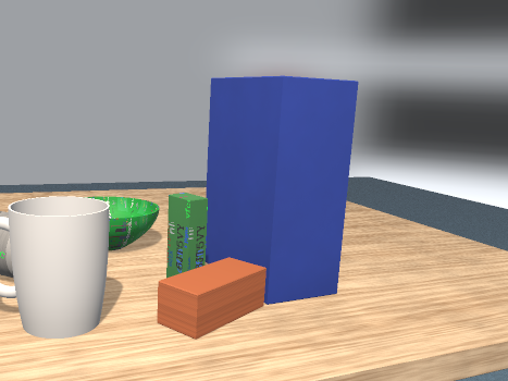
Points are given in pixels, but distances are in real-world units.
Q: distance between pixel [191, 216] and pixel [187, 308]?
11.6 cm
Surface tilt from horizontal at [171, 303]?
90°
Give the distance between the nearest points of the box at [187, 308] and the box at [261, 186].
0.5 cm
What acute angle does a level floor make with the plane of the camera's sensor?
80°
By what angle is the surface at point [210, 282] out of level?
1°
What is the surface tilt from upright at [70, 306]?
7°
